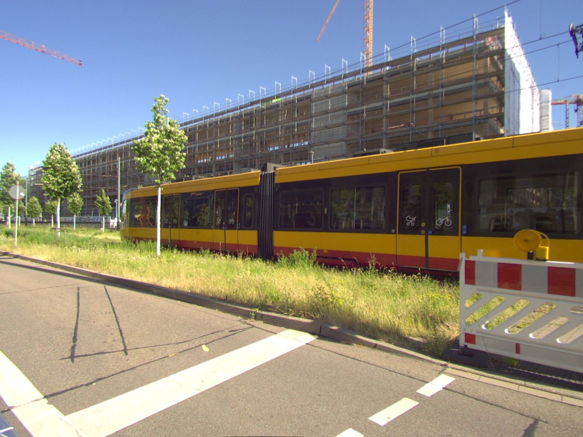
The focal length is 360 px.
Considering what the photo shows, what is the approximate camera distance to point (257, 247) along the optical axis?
1289 cm

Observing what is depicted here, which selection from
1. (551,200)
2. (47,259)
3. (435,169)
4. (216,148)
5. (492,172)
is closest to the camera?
(551,200)

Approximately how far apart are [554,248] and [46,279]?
35.7 ft

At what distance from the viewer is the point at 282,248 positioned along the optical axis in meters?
12.1

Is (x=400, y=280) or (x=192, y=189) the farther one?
(x=192, y=189)

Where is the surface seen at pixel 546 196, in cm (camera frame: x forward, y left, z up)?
(762, -504, 42)

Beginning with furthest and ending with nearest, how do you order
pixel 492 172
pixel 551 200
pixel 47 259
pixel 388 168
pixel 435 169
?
pixel 47 259, pixel 388 168, pixel 435 169, pixel 492 172, pixel 551 200

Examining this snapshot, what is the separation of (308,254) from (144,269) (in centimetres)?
430

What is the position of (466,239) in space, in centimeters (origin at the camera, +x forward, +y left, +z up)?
(848, -390, -46)

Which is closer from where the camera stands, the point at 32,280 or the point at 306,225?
the point at 32,280

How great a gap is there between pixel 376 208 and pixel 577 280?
6.98 meters

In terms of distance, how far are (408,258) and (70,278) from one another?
27.1 feet

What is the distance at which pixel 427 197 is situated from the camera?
29.9 feet

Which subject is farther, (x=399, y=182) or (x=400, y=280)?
(x=399, y=182)

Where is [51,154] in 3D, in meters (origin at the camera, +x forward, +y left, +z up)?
(18.50, 12.80, 3.32)

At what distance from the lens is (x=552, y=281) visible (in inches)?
138

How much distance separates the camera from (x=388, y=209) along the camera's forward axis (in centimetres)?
1020

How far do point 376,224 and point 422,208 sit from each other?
4.76 ft

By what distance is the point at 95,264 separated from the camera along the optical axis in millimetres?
9552

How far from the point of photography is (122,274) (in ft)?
27.1

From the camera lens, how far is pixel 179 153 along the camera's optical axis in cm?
1266

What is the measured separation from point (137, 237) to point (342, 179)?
1288 centimetres

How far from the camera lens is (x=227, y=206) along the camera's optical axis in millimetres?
14049
